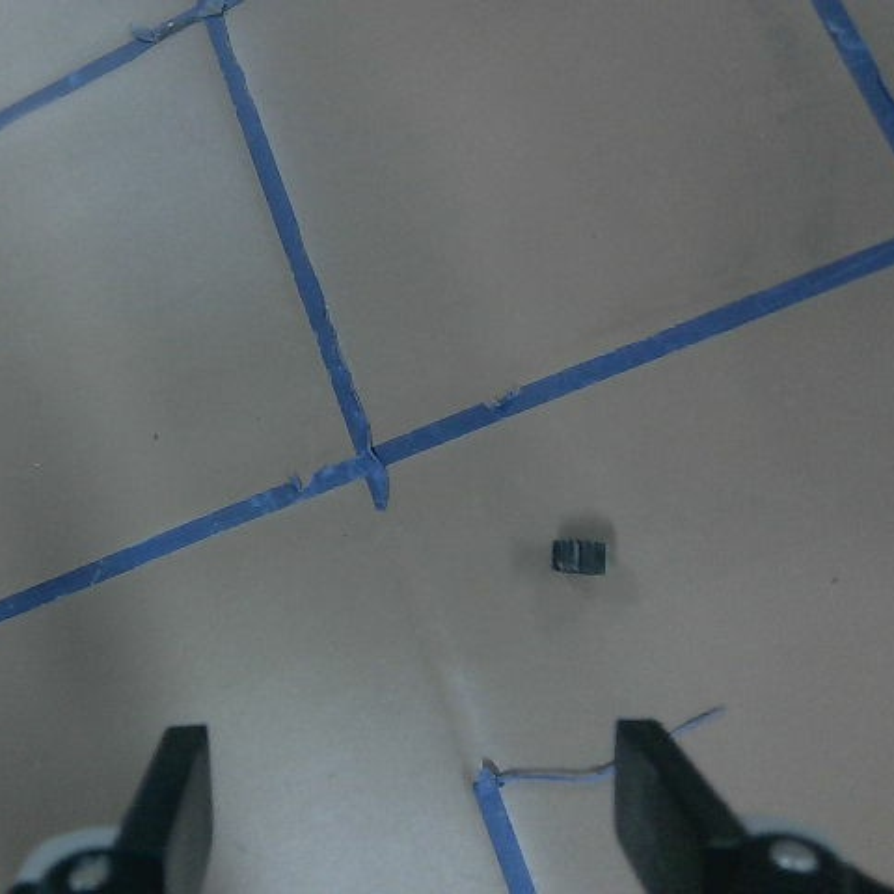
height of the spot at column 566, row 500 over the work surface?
0.000 meters
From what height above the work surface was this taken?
0.369 meters
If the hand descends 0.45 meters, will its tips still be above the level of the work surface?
no
